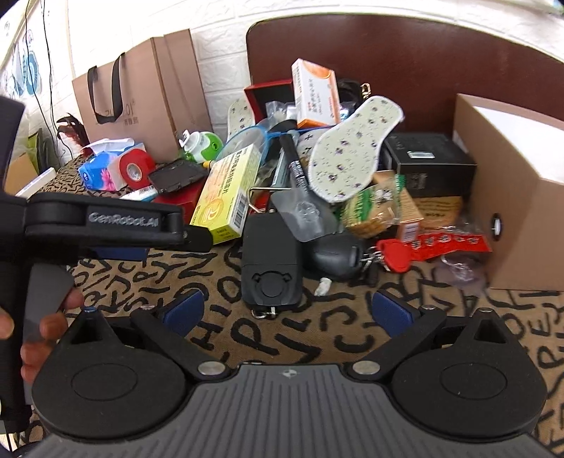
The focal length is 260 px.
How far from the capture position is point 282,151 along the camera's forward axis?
306 millimetres

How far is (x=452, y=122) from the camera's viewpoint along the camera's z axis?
14.25 inches

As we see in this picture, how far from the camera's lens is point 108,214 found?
0.103 meters

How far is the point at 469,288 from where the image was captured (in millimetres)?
189

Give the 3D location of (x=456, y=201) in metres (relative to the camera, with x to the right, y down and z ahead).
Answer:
(0.192, -0.031, 0.259)

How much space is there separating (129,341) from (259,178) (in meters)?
0.256

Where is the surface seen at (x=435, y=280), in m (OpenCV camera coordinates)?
(0.127, 0.046, 0.203)

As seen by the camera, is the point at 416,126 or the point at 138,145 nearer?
the point at 416,126

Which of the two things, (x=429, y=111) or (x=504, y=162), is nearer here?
(x=504, y=162)

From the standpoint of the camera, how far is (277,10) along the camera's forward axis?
351 millimetres

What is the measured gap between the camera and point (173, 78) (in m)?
0.387

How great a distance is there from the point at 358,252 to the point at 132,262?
246mm

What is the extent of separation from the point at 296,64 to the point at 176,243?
0.335m

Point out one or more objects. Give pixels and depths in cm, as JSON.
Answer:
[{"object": "black car-key case", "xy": [269, 260], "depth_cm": 20.8}, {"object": "red tag strip", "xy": [437, 244], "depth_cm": 22.2}]

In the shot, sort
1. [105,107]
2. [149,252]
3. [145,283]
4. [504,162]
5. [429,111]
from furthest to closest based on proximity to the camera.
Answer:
[105,107] → [429,111] → [149,252] → [145,283] → [504,162]

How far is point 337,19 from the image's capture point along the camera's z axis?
0.325 meters

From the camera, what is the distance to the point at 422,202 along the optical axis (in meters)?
0.271

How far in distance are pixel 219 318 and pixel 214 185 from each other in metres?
0.153
